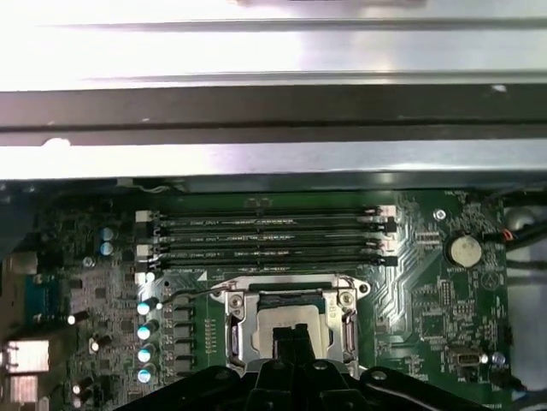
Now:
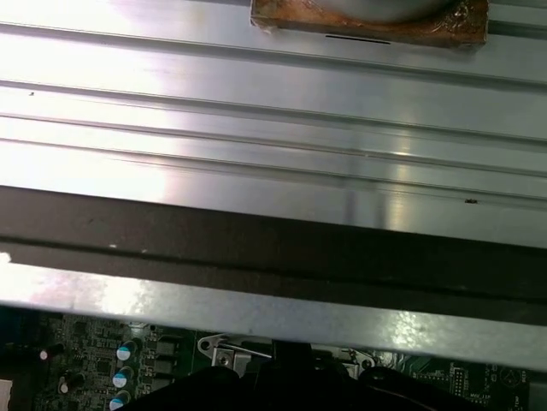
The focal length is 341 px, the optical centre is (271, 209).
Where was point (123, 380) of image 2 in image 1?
[147, 332]
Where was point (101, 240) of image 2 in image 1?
[136, 117]
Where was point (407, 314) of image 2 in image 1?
[366, 142]
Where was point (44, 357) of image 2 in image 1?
[71, 322]
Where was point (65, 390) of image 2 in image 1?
[96, 348]
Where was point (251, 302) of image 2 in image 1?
[253, 149]
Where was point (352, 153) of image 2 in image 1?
hidden
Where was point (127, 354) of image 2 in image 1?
[147, 308]
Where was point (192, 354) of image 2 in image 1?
[206, 301]
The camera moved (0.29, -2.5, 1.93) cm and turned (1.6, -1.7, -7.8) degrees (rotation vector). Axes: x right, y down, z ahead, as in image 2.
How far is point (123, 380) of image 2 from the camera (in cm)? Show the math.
In image 1: (147, 332)
Lens distortion: small
Corrected for the turn = (147, 332) rotated by (-1.6, 1.7, 7.8) degrees = (141, 324)
Disparity in y = 324 - 380 = -56 px
Pixels from centre = 324 - 209 = 115 px
Depth = (focal length * move down - pixels from centre * move ahead) / disparity = (341 * (-2.5) - 115 * 1.93) / (-56) = (-852.5 - 221.95) / (-56) = -1074.45 / (-56) = 19.2 cm
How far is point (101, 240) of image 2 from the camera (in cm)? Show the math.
In image 1: (136, 117)
Lens distortion: small
Corrected for the turn = (136, 117) rotated by (-1.6, 1.7, 7.8) degrees = (161, 112)
Disparity in y = 112 - 240 = -128 px
Pixels from centre = 112 - 209 = -97 px
Depth = (focal length * move down - pixels from centre * move ahead) / disparity = (341 * (-2.5) - (-97) * 1.93) / (-128) = (-852.5 - (-187.21)) / (-128) = -665.29 / (-128) = 5.2 cm
